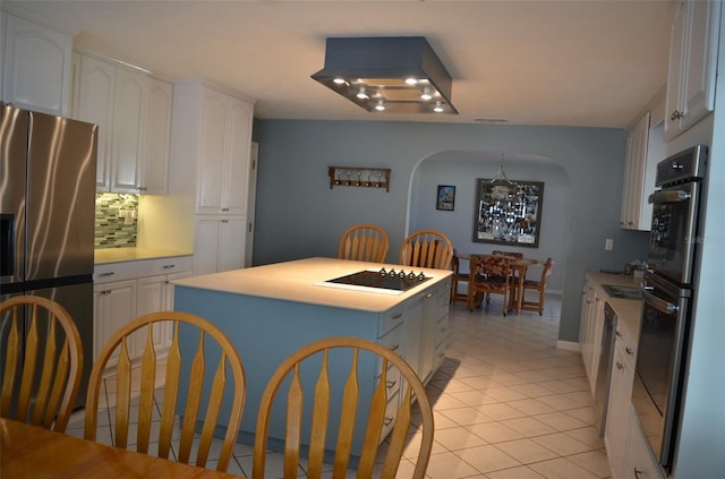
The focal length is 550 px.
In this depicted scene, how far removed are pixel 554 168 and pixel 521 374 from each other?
18.0ft

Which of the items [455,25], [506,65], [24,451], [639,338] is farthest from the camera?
[506,65]

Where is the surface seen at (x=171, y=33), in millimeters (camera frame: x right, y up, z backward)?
(-1150, 1242, -3293)

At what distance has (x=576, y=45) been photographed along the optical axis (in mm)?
2996

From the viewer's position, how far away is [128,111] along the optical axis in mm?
4227

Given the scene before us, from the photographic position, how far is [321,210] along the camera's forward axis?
628 cm

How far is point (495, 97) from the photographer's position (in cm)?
446

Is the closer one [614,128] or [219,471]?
[219,471]

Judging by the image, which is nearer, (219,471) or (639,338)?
(219,471)

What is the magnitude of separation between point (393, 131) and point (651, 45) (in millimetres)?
3294

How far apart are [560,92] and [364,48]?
70.8 inches

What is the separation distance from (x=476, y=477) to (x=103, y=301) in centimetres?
264

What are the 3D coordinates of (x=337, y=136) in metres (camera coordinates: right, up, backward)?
(-0.29, 1.16, -6.17)

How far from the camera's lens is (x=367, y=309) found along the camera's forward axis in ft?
8.47

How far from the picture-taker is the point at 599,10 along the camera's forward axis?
248cm

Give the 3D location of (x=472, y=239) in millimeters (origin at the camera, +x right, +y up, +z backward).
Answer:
(1941, 0, -9602)

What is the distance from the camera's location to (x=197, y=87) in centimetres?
462

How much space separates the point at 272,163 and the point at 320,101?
1508mm

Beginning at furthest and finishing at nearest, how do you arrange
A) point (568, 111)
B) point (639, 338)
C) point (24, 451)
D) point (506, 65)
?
point (568, 111), point (506, 65), point (639, 338), point (24, 451)

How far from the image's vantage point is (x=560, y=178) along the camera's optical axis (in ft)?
30.5

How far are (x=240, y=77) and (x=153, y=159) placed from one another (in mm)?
1021

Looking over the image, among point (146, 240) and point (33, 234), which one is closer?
point (33, 234)

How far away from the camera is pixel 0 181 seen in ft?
8.87
